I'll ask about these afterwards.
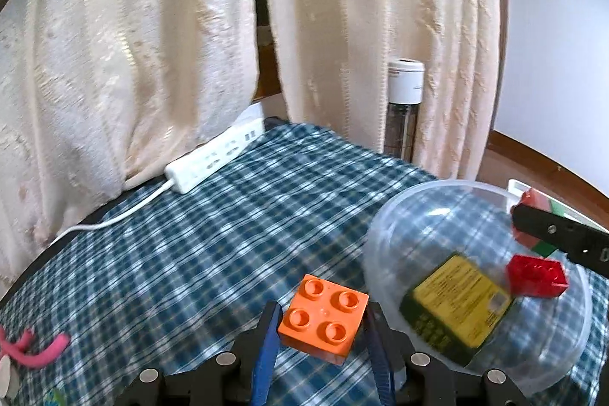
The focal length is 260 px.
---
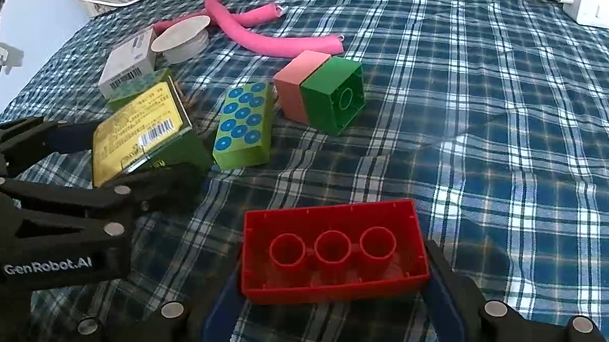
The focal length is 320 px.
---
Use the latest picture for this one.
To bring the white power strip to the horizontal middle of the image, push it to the left.
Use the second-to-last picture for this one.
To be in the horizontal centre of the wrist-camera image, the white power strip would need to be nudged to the right.
